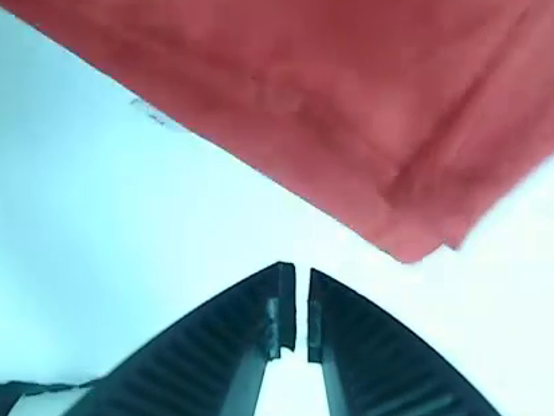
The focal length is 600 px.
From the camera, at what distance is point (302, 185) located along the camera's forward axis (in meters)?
0.180

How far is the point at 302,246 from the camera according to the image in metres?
0.195

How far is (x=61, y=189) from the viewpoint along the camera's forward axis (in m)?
0.200

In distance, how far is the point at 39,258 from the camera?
0.723 ft

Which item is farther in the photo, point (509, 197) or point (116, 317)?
point (116, 317)

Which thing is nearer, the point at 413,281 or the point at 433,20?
the point at 433,20

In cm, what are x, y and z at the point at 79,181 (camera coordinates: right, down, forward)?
(-6.2, -0.8, 19.6)

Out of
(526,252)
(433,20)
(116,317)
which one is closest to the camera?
(433,20)

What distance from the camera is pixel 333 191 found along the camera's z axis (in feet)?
0.585

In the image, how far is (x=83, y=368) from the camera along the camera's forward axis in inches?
9.95

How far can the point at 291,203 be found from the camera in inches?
7.30

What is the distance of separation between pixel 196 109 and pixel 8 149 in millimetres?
64

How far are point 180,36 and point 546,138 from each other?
101 millimetres

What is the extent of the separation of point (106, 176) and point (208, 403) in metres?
0.115

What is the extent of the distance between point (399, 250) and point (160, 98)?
84 millimetres

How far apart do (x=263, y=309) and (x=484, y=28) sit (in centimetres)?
8.9

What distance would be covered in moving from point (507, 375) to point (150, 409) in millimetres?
160

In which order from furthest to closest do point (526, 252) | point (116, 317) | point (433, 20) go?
point (116, 317)
point (526, 252)
point (433, 20)

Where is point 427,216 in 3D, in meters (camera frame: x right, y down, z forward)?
(0.044, 0.003, 0.175)

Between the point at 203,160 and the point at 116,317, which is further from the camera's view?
the point at 116,317

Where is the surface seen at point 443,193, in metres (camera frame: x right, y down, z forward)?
(0.048, -0.004, 0.170)

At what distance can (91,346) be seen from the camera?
0.799ft

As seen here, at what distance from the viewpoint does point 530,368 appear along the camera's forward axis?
0.208m
